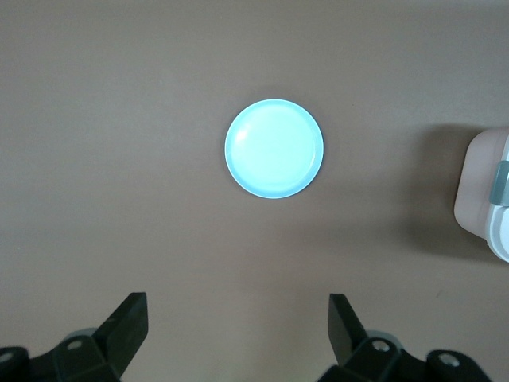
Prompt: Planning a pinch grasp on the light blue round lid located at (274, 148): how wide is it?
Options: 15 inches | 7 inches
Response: 7 inches

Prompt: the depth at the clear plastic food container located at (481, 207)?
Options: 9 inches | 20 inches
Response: 20 inches

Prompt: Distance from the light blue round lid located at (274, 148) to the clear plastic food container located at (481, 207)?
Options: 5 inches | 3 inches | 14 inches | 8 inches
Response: 14 inches

